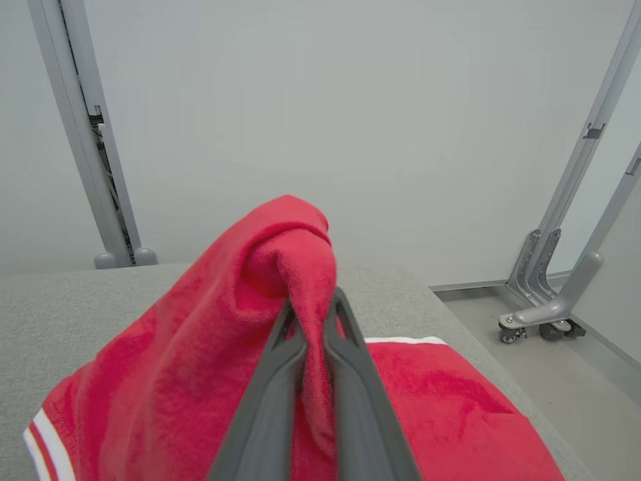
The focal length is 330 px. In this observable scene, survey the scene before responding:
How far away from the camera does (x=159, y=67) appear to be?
0.430 m

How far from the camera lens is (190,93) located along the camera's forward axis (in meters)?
0.458

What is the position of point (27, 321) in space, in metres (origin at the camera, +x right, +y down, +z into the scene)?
(-0.258, 0.072, 0.271)

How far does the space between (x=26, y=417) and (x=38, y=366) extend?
45 millimetres

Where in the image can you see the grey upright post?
(83, 133)

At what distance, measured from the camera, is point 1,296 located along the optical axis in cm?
30.3

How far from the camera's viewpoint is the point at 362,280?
357mm

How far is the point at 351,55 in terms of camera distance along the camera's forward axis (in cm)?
47.3

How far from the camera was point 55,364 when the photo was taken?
0.233 meters

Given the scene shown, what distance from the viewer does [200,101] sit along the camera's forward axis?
46.9 cm

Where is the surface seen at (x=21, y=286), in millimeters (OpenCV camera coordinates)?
(-313, 48, 321)

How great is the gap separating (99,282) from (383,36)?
483 millimetres

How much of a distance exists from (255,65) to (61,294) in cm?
37.3

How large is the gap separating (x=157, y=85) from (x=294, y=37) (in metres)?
0.202

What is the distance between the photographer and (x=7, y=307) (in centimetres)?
28.7
